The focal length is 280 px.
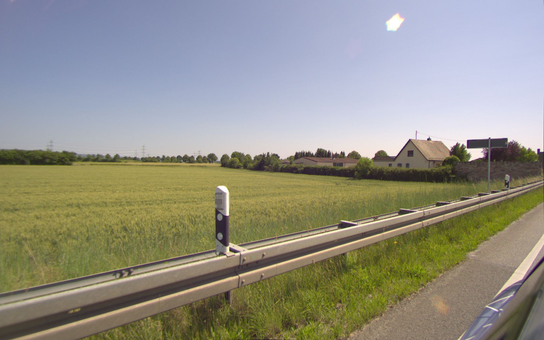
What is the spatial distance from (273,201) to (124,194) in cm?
1100

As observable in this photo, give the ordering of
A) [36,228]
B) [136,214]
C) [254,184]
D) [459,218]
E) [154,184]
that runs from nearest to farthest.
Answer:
1. [459,218]
2. [36,228]
3. [136,214]
4. [154,184]
5. [254,184]

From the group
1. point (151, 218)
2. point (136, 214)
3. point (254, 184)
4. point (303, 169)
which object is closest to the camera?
point (151, 218)

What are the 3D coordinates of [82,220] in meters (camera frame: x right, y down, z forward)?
(-6.11, 1.72, 9.26)

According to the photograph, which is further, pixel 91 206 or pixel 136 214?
pixel 91 206

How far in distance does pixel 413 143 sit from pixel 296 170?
26957mm

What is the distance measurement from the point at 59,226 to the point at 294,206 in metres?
8.78

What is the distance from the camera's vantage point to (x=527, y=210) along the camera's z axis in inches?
394

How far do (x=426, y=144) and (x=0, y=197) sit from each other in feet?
218

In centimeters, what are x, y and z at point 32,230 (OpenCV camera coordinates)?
(-665, 173, 794)

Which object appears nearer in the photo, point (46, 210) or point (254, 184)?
point (46, 210)

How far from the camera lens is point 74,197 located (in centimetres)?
1722

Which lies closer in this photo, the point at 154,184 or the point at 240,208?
the point at 240,208

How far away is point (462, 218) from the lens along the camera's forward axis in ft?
21.7

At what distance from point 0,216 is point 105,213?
362 cm

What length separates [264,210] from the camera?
11.6 meters

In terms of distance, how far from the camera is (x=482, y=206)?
8.47 m

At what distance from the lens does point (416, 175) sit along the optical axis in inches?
1667

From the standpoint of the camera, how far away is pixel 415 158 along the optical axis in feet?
196

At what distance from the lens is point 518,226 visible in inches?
290

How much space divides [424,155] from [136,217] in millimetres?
60754

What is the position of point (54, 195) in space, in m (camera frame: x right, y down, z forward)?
(-13.66, 1.74, 17.94)

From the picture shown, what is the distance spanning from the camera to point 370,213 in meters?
7.50
